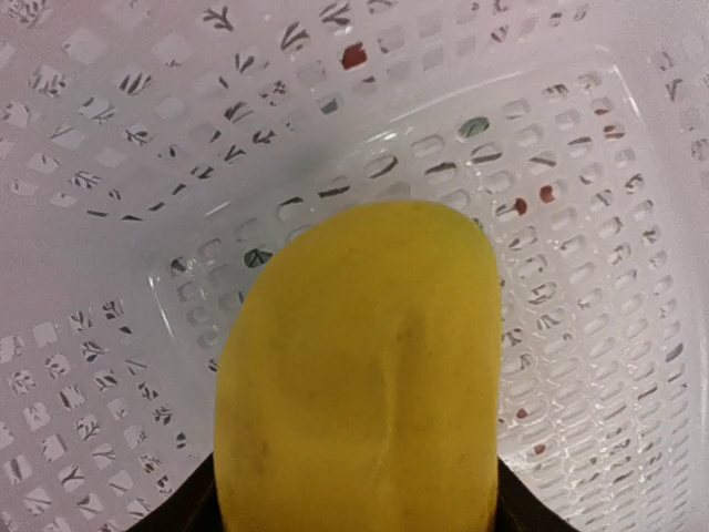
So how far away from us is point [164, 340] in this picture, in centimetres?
13.2 centimetres
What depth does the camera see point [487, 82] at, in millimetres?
107 millimetres
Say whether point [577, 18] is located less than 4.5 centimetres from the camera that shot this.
no
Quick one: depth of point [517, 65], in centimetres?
10.3 centimetres
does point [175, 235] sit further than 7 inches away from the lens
no
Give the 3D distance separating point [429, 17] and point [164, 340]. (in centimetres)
13.9 centimetres
